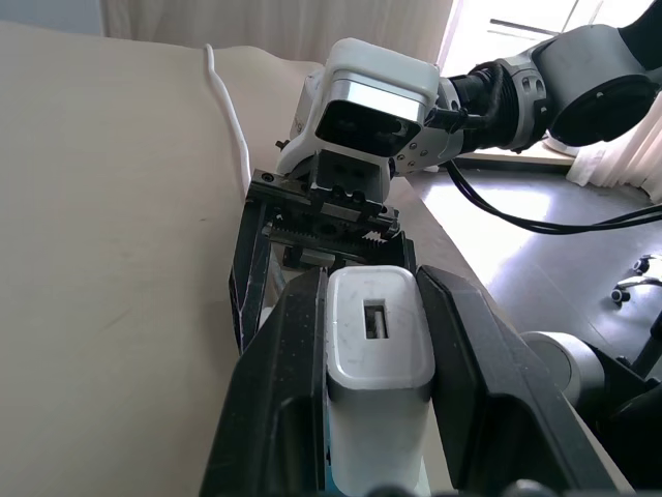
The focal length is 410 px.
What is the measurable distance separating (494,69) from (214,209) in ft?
0.709

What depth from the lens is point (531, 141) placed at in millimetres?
294

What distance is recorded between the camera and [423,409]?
0.264 feet

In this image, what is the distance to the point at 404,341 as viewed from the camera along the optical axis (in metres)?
0.083

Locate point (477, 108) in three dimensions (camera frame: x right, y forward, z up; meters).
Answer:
(0.102, 0.282, 0.099)

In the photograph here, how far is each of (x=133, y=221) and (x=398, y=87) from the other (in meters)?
0.178

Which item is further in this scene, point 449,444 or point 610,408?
point 610,408

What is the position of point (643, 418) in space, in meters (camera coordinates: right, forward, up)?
(0.277, 0.356, -0.150)

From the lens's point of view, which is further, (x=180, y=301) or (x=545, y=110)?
(x=545, y=110)

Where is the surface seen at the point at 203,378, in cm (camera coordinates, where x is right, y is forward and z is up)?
(-5.6, 17.8, -5.6)

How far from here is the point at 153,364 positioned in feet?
0.586

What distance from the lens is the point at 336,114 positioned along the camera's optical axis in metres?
0.169

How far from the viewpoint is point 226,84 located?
1.484ft

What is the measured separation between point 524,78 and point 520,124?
31 mm

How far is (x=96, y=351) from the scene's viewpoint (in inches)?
7.03

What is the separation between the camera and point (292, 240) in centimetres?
21.5

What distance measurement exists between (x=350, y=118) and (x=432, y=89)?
35mm

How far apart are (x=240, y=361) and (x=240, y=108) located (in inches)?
15.23

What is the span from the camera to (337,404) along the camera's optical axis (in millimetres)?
79

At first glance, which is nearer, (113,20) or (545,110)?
(545,110)

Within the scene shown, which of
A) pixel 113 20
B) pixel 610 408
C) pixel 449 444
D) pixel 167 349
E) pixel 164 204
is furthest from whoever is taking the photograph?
pixel 113 20

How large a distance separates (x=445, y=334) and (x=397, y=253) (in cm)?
13.4

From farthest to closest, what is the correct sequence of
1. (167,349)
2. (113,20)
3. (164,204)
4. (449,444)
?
(113,20) > (164,204) > (167,349) > (449,444)
